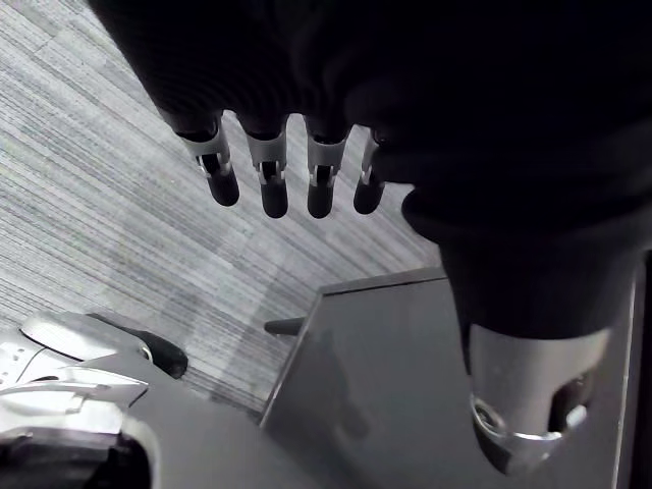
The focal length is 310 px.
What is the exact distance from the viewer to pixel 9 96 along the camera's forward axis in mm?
467

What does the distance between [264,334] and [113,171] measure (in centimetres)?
39.9

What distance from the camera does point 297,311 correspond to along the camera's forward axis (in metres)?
0.66

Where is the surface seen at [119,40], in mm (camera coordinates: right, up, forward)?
(-46, 45, 65)

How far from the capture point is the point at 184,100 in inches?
3.21

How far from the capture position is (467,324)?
0.241 feet

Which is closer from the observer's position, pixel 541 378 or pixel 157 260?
pixel 541 378

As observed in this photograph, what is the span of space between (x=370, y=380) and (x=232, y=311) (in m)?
0.39

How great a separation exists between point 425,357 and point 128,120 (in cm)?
62.9

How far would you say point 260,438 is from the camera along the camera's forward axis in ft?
0.47

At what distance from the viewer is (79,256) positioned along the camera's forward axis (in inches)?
19.74

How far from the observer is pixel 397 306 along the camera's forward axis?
294mm

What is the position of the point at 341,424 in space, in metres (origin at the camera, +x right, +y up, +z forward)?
(0.006, -0.152, 0.273)

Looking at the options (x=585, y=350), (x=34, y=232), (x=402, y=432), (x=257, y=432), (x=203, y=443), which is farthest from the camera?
(x=34, y=232)

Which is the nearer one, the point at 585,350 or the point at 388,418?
the point at 585,350

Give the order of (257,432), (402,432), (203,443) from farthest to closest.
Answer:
(402,432) → (257,432) → (203,443)

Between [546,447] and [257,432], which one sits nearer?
[546,447]

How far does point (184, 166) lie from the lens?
58.7 cm

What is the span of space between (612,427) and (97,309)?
2.057 ft

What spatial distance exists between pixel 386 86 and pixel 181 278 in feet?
1.93

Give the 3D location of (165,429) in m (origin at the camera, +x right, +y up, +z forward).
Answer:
(-0.051, -0.053, 0.093)

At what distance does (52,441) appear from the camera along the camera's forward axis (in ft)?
0.30

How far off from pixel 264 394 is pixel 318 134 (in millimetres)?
593
